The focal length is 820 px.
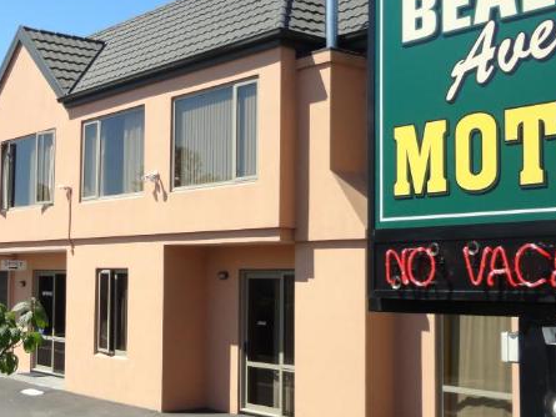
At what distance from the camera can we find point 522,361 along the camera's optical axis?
13.4 feet

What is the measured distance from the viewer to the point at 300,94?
43.3 feet

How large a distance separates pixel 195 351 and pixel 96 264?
2894 millimetres

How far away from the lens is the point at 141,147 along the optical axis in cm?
1560

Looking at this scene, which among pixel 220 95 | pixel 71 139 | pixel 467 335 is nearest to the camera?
pixel 467 335

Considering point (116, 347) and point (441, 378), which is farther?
point (116, 347)

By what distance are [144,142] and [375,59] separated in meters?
11.0

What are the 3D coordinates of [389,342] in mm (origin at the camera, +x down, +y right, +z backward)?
(1943, 1562, -12224)

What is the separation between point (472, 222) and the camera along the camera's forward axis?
14.2 ft

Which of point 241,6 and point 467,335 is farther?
point 241,6

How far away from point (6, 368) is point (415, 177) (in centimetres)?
324

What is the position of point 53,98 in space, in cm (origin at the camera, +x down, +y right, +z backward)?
(-253, -509, -1803)

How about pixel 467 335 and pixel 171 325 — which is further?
pixel 171 325

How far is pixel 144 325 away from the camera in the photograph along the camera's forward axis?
15057 mm

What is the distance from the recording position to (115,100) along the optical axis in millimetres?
16164

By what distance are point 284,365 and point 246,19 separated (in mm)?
5926

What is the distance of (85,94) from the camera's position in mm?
16655

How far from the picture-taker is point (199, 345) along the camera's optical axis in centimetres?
1525

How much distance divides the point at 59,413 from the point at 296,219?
225 inches

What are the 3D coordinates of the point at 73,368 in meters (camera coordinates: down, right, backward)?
(3.41, -4.32, -16.82)

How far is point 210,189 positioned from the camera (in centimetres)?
1395

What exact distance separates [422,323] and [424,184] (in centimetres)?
773

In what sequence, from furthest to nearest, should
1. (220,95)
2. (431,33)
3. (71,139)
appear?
1. (71,139)
2. (220,95)
3. (431,33)
